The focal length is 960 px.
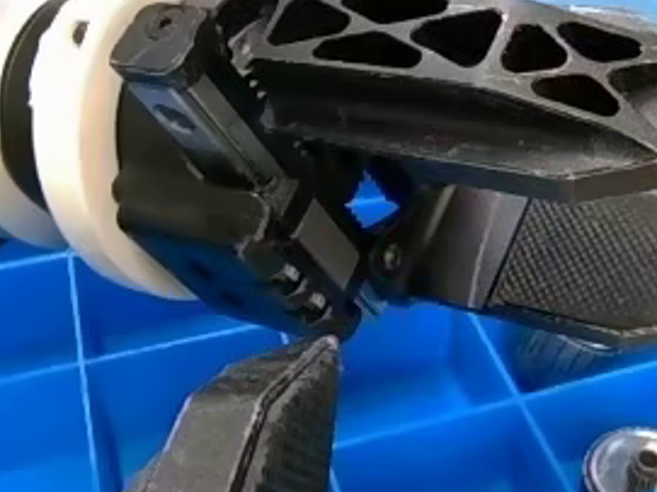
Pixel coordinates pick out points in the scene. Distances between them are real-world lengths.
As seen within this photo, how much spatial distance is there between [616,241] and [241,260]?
0.214 ft

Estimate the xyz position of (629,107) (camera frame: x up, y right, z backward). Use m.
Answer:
(0.015, 0.032, -0.100)

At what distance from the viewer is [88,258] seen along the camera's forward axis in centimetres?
17.7

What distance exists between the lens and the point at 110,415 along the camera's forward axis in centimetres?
28.1

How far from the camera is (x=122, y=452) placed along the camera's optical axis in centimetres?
28.2

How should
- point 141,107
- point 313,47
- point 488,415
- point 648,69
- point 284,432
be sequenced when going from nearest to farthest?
point 284,432 → point 648,69 → point 313,47 → point 141,107 → point 488,415

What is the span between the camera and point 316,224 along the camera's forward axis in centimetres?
16.0

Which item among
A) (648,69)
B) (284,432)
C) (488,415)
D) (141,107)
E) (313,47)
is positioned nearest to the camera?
(284,432)

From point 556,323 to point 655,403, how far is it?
0.119 meters

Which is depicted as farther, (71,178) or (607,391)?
(607,391)

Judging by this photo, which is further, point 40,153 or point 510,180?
point 40,153

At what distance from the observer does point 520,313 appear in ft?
0.557

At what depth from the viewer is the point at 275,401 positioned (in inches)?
3.29

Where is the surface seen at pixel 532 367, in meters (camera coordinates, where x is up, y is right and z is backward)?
(-0.037, 0.062, -0.285)

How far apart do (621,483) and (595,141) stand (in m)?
0.167

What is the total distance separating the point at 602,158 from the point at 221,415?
49 millimetres

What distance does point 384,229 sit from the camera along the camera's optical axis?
179mm

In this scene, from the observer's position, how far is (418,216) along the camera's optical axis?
0.579ft

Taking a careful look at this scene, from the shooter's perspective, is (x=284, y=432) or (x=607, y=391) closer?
(x=284, y=432)

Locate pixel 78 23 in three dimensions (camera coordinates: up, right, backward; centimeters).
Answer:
(3.6, -4.0, -16.6)

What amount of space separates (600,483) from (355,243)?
0.117 meters

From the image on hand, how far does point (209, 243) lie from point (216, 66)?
0.096 ft

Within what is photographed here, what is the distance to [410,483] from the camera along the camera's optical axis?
0.860ft
